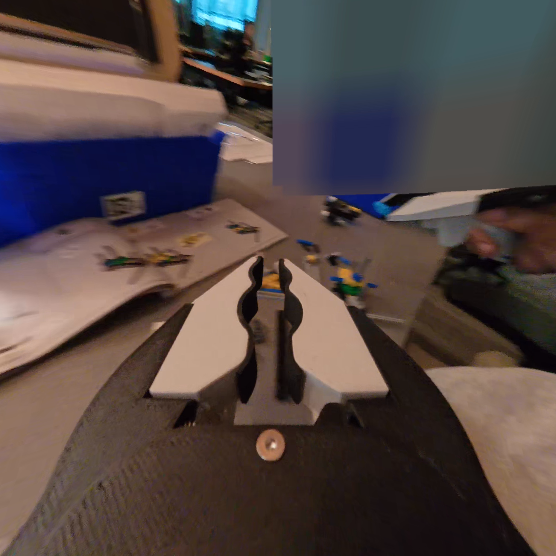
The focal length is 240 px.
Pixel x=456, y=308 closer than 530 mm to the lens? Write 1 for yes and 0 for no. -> 1
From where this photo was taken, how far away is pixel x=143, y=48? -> 355 mm.
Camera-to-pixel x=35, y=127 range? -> 188 mm.
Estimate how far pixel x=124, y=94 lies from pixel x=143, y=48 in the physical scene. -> 239 mm.
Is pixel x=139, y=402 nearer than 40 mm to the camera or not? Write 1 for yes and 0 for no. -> 0
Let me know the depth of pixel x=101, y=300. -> 192 mm.
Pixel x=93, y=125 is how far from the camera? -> 212 mm.
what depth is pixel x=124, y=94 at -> 208 mm.
